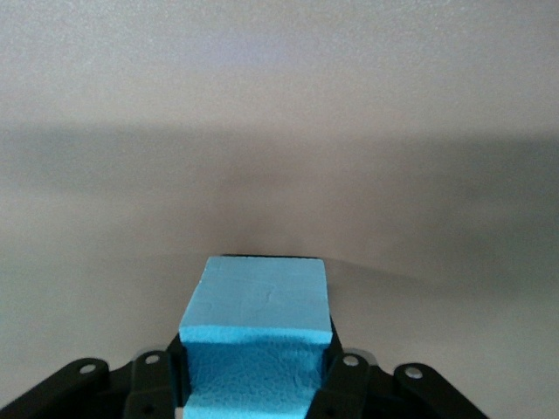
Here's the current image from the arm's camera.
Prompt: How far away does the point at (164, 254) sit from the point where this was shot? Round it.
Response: 7 inches.

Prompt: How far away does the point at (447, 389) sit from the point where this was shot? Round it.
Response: 4 inches.

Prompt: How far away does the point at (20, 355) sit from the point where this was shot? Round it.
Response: 8 inches.

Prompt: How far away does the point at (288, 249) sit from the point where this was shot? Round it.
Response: 7 inches.

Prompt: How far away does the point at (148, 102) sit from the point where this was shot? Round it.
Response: 6 inches.

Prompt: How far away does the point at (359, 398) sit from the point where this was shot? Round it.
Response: 4 inches.

